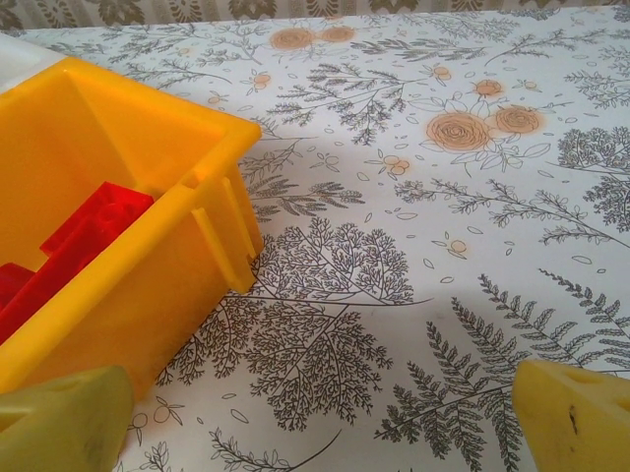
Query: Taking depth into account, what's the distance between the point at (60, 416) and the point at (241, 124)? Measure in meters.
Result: 0.109 meters
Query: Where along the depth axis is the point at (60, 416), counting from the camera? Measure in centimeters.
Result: 7.0 centimeters
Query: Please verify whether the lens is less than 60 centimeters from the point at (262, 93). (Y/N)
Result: Y
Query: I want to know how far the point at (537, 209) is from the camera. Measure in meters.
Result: 0.208 meters
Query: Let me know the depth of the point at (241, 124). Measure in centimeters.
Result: 14.6 centimeters
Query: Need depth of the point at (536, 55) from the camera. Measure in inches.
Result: 11.7 inches
